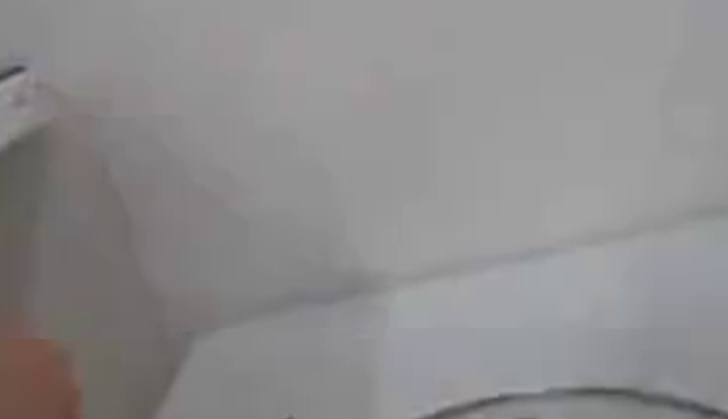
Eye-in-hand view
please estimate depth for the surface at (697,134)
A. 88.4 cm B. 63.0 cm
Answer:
B
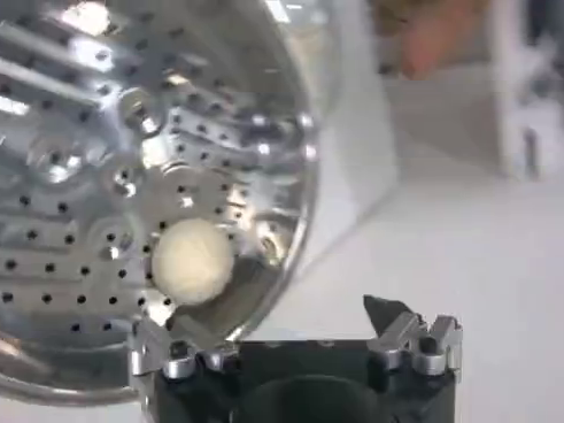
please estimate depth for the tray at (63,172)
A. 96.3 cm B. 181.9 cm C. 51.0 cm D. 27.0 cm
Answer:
D
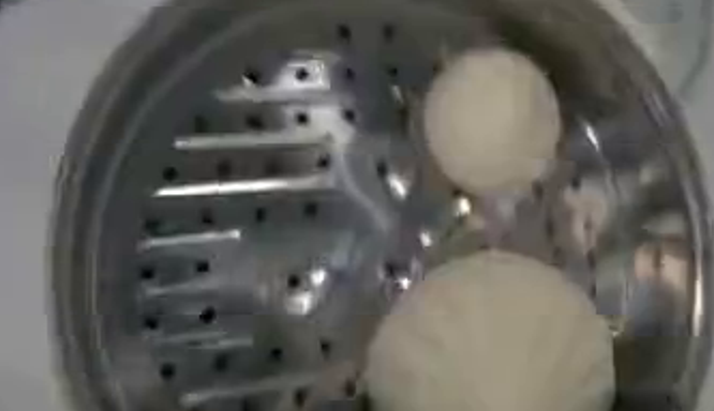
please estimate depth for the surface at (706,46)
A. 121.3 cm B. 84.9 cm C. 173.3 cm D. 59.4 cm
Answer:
D
